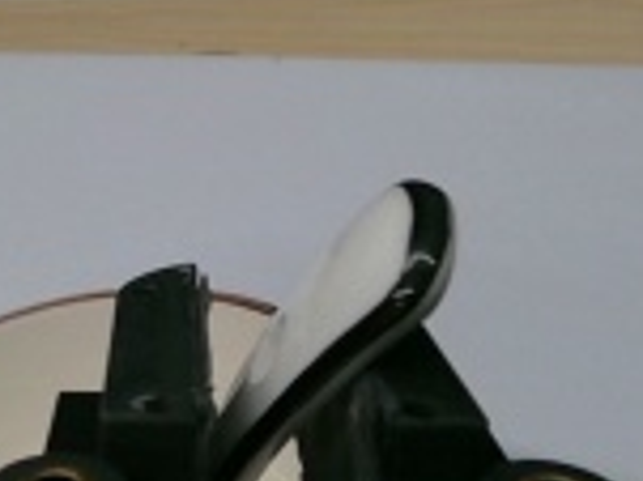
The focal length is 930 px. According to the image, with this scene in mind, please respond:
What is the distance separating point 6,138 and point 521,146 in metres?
0.20

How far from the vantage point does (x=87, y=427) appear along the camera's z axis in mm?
83

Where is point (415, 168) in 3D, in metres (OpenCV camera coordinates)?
(0.028, -0.022, 0.299)

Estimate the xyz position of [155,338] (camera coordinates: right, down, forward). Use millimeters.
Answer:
(-16, 9, 85)

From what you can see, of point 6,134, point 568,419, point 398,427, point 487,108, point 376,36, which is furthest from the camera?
point 376,36

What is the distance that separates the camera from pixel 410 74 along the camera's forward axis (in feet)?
1.12

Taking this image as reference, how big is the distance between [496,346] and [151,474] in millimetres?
174

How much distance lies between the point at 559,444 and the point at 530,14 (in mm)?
235

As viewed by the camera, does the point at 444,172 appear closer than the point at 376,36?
Yes

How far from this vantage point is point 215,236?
28.9 cm

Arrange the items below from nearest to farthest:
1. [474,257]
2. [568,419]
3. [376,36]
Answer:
1. [568,419]
2. [474,257]
3. [376,36]

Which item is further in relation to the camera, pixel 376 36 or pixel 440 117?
pixel 376 36

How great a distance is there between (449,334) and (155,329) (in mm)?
164

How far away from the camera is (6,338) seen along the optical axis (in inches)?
6.45

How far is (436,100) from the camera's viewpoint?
32.6cm

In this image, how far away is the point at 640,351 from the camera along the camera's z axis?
0.755 feet

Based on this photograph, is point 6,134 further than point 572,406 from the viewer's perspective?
Yes

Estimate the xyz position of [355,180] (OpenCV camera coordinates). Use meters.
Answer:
(0.010, -0.019, 0.299)

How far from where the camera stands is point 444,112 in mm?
320

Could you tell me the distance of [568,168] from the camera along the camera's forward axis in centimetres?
28.7

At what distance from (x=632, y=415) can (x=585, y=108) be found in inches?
4.80

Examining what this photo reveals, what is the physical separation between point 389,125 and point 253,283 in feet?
0.27

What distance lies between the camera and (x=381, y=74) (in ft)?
1.13
